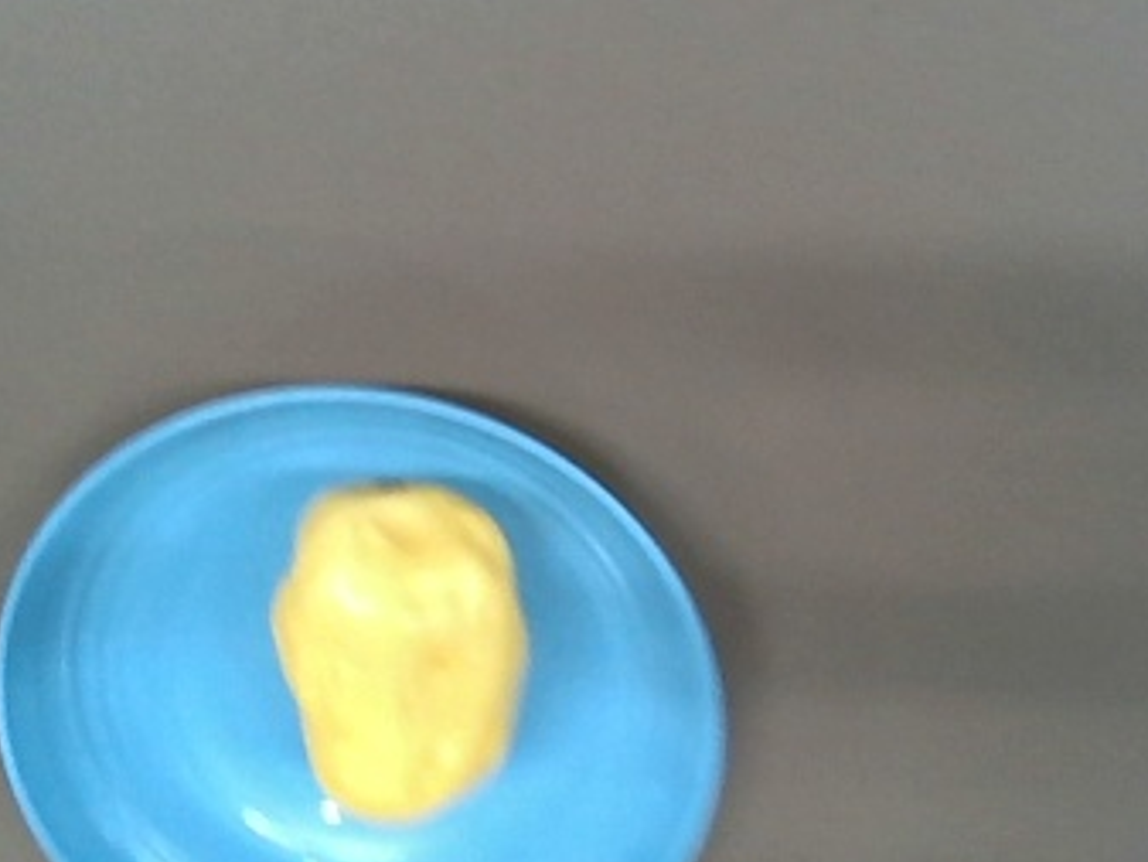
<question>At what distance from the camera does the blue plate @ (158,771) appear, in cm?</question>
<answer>38.4</answer>
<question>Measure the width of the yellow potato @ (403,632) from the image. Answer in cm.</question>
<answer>5.9</answer>
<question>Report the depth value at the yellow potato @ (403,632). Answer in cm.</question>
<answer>31.5</answer>
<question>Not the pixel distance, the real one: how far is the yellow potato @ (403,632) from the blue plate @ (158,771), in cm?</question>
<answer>11.7</answer>
